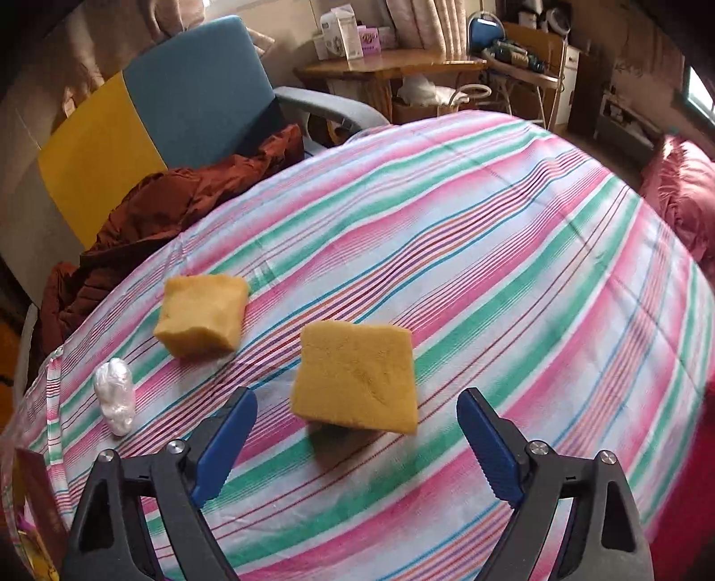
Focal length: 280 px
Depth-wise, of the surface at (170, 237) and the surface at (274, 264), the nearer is the surface at (274, 264).
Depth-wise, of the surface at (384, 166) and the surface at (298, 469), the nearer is the surface at (298, 469).
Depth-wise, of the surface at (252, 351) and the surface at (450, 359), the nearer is the surface at (450, 359).
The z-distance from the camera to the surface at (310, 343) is 14.7 cm.
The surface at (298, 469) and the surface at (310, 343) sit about 7.9 cm from each other.
